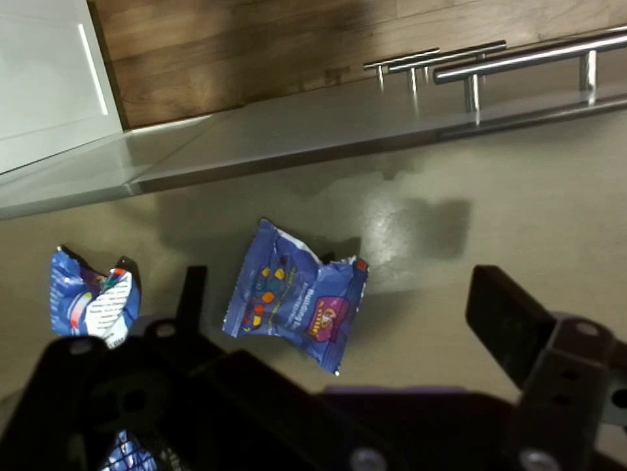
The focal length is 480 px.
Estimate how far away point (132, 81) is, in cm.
113.5
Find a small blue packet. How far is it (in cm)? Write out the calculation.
Location: (297, 297)
Edge pixels: (240, 274), (354, 315)
Size in pixels = √((354 - 240)² + (315 - 274)²) = 121 px
Actual size ≈ 6.1 cm
Depth = focal length · actual size / size in pixels = 480 · 6.1 / 121 = 24.2 cm
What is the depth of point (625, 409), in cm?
11.4
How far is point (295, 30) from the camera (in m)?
1.042
